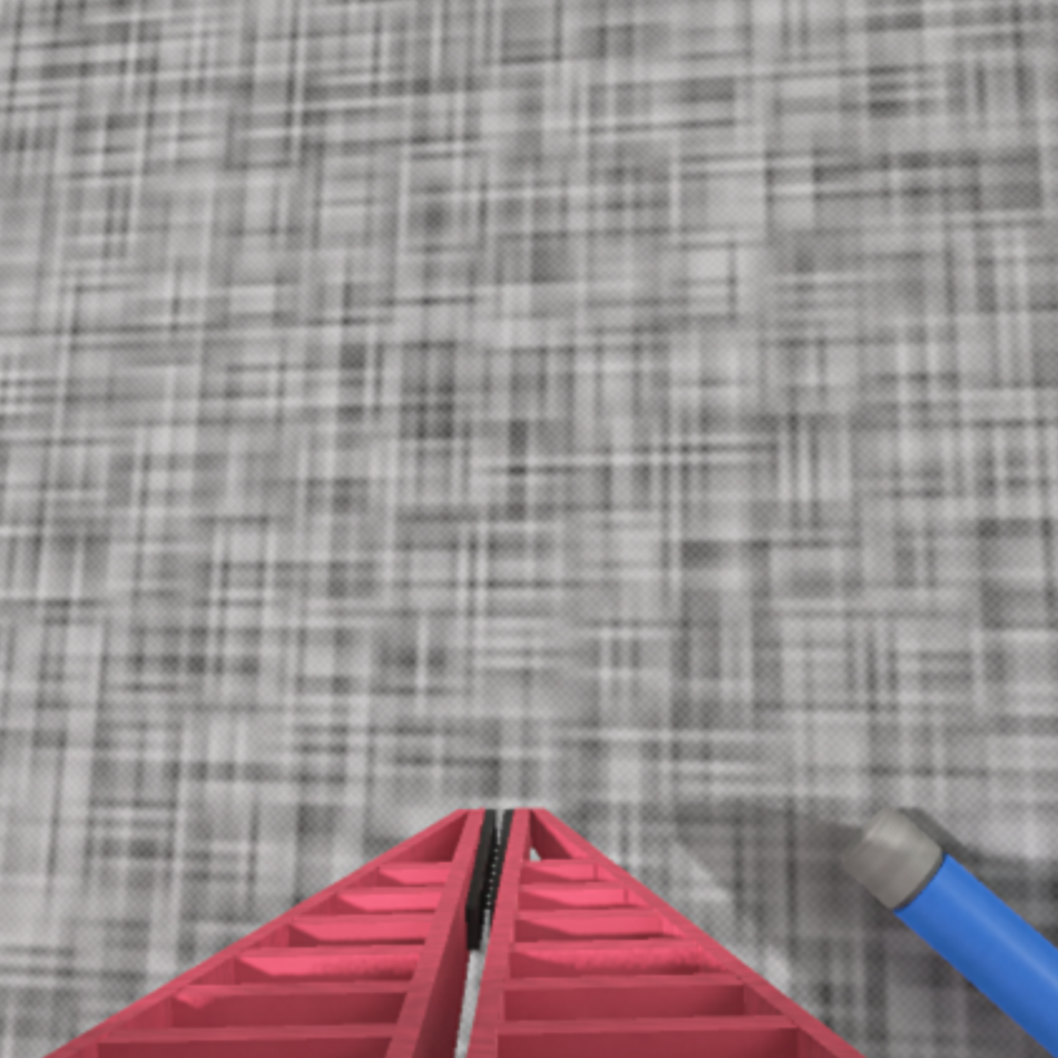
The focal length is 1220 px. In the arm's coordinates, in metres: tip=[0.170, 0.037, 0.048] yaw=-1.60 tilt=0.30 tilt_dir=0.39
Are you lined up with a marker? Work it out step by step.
Marker: pixel (1026, 973)
Where the gripper would land: (550, 807)
Gap right in the picture ≈ 0.065 m
Gap up in the picture ≈ -0.021 m
Picture right, in the arm's axes = (cos(yaw), sin(yaw)) = (cos(-1.60), sin(-1.60)) = (-0.029, -1.000)
Picture up, in the arm's axes = (-sin(yaw), cos(yaw)) = (1.000, -0.029)
Move = gap right × picture right + gap up × picture up = 0.065 × (-0.029, -1.000) + (-0.021) × (1.000, -0.029) = (-0.023, -0.064) m
Goal = tip + move = (0.170, 0.037) + (-0.023, -0.064) = (0.147, -0.027) m
Distance to move = √((-0.023)² + (-0.064)²) = 0.068 m
Lined up (within 0.02 m)? 0.068 ≥ 0.02, so no
